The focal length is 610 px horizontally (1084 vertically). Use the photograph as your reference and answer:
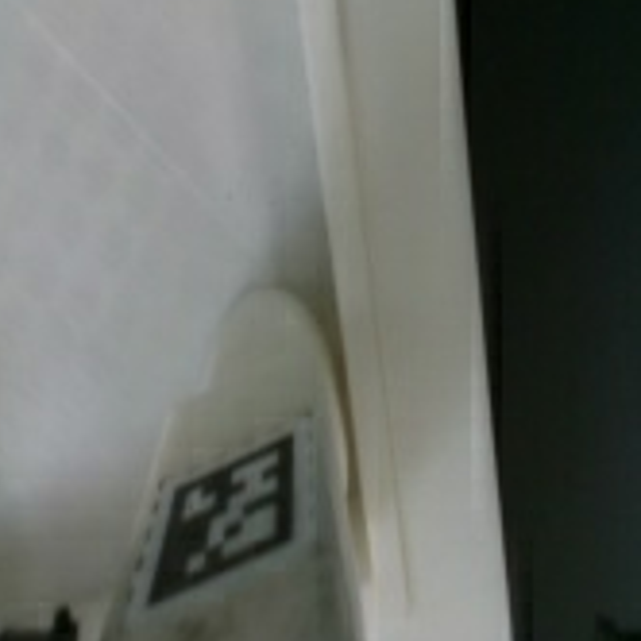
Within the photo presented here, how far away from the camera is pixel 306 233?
146 mm

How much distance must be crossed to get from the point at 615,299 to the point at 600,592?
0.150ft

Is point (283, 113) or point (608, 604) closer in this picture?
point (283, 113)

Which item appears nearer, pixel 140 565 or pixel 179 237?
pixel 140 565

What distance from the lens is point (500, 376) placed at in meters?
0.16

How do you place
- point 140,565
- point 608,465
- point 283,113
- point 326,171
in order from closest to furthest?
point 140,565, point 326,171, point 283,113, point 608,465

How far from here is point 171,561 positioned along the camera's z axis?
85 mm

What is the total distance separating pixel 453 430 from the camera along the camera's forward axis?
0.13 m

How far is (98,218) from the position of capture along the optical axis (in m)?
0.14

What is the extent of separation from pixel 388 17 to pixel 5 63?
86 mm

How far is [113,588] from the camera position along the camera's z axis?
15.8cm

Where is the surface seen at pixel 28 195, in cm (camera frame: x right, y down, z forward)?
(-6.8, -1.7, 14.1)

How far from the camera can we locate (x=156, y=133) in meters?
0.14

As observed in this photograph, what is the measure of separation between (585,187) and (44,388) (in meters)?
0.13

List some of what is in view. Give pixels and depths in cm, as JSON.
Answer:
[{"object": "leg", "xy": [241, 523], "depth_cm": 8.7}]

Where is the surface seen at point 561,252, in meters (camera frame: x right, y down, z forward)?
(0.058, -0.009, 0.152)

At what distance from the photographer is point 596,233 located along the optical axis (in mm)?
151

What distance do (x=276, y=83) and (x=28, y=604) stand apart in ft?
0.33
